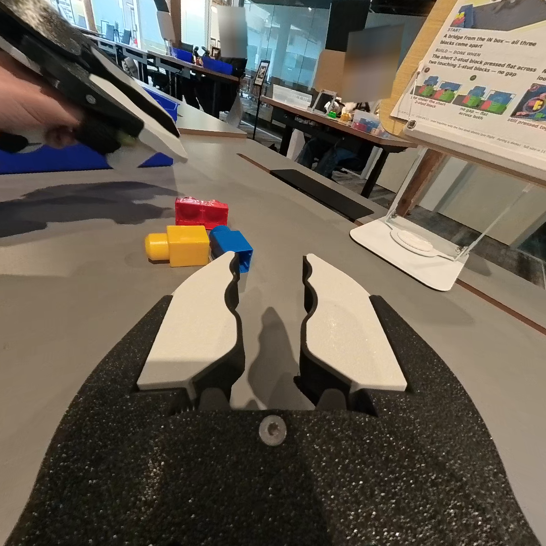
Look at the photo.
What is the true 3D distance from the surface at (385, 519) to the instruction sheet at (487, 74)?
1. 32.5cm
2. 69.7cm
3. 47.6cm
3
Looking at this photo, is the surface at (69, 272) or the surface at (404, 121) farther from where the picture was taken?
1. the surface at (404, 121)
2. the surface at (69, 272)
1
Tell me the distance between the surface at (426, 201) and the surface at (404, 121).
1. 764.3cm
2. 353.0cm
2
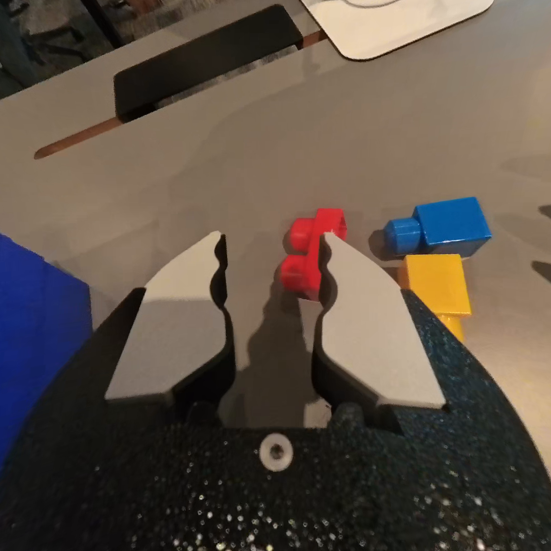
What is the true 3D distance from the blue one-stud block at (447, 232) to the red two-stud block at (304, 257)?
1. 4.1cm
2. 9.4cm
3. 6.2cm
2
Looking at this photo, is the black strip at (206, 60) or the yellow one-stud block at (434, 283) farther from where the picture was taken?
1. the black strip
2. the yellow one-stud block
1
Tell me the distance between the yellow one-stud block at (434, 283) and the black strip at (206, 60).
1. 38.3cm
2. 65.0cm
1
